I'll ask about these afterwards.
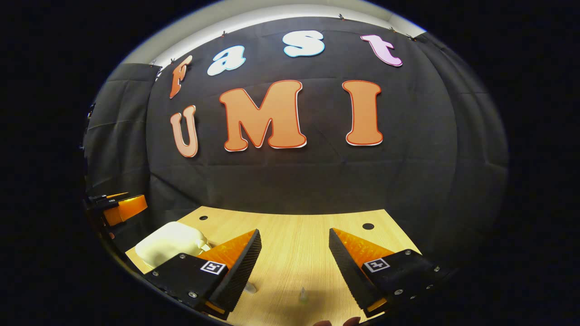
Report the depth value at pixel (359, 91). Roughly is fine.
45 centimetres

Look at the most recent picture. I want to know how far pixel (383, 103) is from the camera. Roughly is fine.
45 centimetres

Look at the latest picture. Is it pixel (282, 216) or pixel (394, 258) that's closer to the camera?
pixel (394, 258)

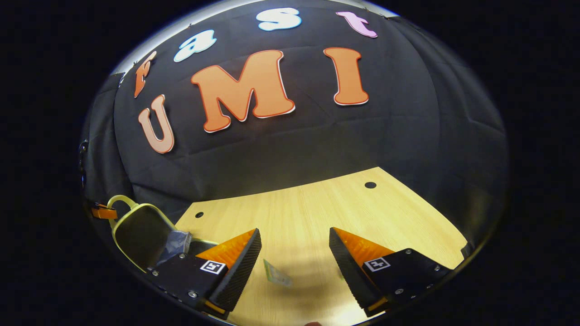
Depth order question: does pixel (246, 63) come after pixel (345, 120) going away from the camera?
no

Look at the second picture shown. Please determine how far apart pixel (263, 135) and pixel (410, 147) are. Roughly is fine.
77 centimetres

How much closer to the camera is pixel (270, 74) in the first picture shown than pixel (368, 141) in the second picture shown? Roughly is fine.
11 centimetres

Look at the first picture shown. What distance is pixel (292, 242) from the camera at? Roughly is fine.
49 centimetres

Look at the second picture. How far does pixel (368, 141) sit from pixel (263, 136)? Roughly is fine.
46 centimetres

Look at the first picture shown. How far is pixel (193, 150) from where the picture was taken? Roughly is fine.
64 centimetres

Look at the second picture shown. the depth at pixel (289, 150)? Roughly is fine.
59 centimetres

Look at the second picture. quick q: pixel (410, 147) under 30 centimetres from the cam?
no

